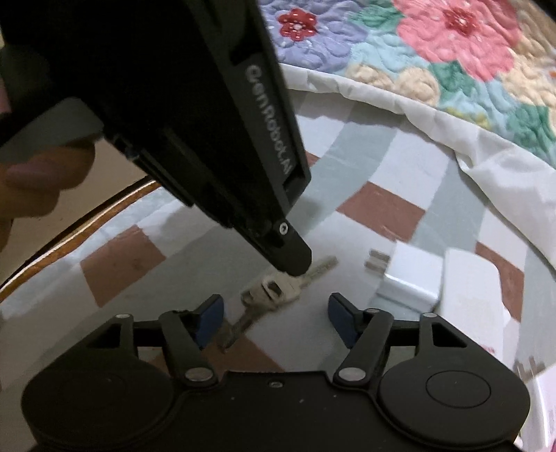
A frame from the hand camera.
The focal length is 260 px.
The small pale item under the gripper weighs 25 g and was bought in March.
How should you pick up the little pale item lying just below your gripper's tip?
Pinch its middle gently.
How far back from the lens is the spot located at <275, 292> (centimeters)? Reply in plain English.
Maybe 16.7 cm.
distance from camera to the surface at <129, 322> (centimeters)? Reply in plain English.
That's 7.9 cm.
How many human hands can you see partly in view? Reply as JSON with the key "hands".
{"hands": 1}
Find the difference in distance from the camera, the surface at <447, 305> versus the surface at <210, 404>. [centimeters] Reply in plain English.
The surface at <447, 305> sits 8.3 cm further back.
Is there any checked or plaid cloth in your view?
Yes, a checked cloth covers the surface.
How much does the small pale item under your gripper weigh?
25 g
